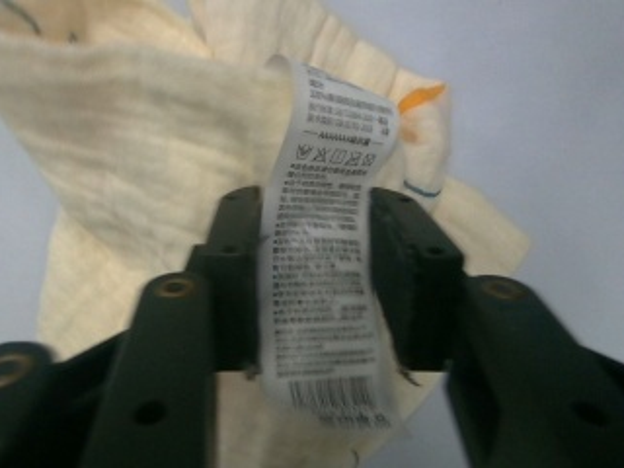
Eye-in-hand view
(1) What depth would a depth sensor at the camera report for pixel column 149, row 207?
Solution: 12.9 cm
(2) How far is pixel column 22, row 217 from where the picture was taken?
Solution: 14.6 cm
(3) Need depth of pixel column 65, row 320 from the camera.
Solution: 13.5 cm
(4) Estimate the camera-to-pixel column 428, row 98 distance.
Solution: 14.9 cm
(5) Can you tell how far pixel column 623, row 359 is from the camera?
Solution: 14.3 cm
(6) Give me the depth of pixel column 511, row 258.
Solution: 14.4 cm
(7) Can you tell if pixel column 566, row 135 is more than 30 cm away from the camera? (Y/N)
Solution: N
